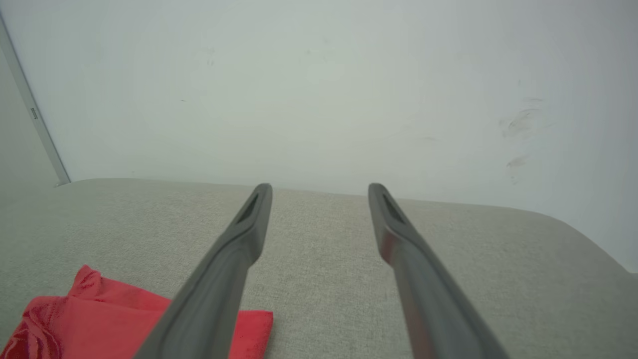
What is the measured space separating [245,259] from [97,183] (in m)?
0.71

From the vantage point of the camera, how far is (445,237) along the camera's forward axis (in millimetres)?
344

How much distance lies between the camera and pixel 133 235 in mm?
358

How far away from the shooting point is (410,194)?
0.65 metres

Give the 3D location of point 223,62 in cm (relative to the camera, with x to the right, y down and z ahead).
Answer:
(-24.1, -29.5, 61.9)

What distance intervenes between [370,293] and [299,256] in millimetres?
98

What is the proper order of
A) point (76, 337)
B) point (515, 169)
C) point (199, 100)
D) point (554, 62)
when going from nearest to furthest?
1. point (76, 337)
2. point (554, 62)
3. point (515, 169)
4. point (199, 100)

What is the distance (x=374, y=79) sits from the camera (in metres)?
0.56

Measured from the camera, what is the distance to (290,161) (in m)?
0.69

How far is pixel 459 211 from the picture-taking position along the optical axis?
1.373 feet

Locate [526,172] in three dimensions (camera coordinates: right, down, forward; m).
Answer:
(0.498, -0.012, 0.569)

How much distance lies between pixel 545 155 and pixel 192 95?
897 mm

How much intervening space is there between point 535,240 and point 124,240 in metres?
0.59

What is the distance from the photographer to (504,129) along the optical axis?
0.54 m

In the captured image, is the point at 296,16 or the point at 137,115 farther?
the point at 137,115

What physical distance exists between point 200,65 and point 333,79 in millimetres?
354

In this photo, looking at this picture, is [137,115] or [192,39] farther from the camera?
[137,115]

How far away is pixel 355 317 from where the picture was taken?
0.23 meters

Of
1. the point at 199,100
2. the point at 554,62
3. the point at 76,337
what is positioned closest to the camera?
the point at 76,337

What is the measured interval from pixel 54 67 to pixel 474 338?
1179 millimetres

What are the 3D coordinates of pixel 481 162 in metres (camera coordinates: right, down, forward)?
(0.395, -0.037, 0.581)

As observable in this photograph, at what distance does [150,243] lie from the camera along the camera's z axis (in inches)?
13.44

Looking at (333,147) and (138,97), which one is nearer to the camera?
(333,147)
